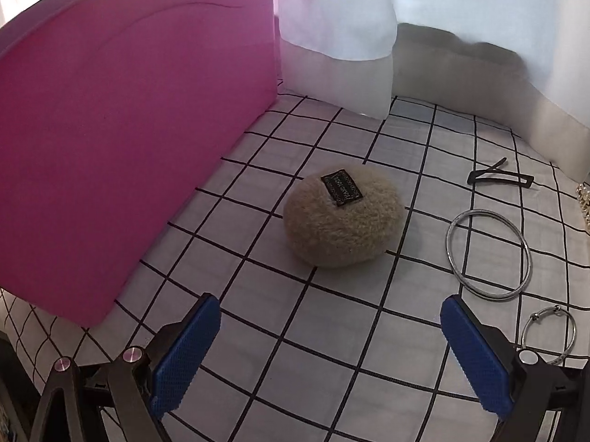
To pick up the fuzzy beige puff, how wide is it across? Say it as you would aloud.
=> Seven centimetres
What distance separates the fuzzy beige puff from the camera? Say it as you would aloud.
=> Fifteen centimetres
